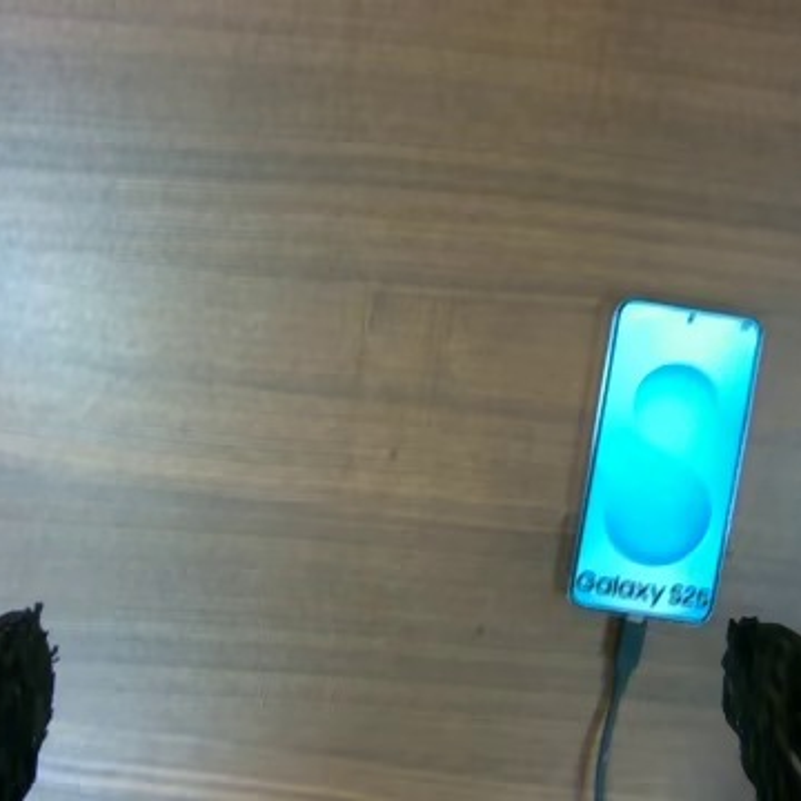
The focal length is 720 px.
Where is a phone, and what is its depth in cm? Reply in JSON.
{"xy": [684, 352], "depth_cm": 33.3}
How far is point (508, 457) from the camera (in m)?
0.340
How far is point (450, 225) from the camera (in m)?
0.334
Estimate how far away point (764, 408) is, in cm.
34.5
